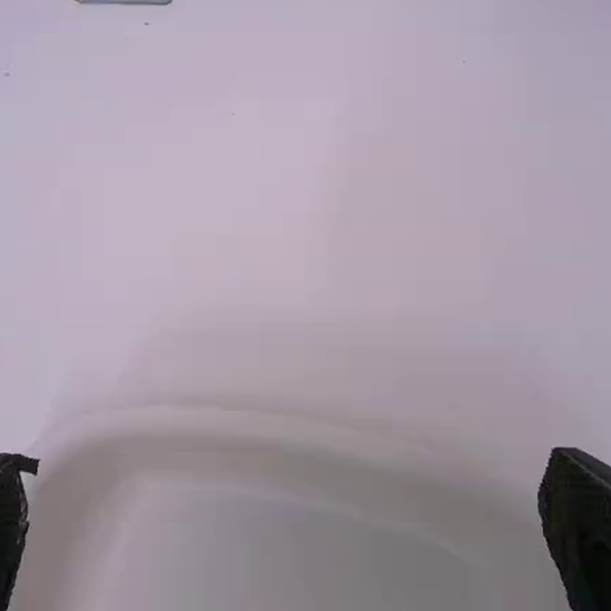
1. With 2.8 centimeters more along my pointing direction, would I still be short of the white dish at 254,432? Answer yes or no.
yes
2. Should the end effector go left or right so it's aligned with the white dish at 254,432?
left
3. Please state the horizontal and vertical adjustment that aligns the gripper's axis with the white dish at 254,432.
left by 1.0 centimeters / down by 4.8 centimeters
